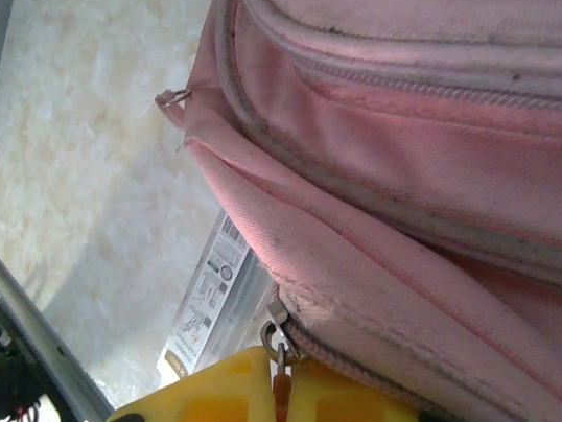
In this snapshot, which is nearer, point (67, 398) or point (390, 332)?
point (390, 332)

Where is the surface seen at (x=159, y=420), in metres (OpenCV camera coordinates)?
(-0.018, 0.032, 0.061)

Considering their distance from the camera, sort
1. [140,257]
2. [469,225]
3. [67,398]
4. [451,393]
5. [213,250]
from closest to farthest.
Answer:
[451,393]
[469,225]
[213,250]
[140,257]
[67,398]

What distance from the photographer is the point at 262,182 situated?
0.09 m

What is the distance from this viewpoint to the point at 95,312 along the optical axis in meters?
0.32

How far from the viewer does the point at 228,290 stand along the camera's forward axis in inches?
8.37

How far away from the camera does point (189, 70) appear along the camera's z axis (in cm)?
27.4

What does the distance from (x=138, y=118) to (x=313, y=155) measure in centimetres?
23.9

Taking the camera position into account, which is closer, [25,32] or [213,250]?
[213,250]

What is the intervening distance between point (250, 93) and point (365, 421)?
0.09 m

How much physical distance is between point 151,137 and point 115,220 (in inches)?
2.85

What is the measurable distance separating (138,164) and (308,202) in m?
0.24

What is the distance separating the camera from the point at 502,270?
0.08 metres

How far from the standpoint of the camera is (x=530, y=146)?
7.8cm

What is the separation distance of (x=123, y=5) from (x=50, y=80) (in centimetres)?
13.2

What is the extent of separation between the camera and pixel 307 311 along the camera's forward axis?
0.245 feet

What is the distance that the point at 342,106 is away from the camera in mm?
102

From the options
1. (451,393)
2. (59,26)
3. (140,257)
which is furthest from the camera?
(59,26)

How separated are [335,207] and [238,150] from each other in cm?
3.0

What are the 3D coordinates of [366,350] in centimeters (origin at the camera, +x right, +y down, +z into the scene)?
(1.4, 2.3, 6.9)

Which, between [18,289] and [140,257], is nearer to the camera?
[140,257]

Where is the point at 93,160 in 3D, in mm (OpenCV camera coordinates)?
(-157, -42, 340)

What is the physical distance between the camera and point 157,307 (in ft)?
0.90
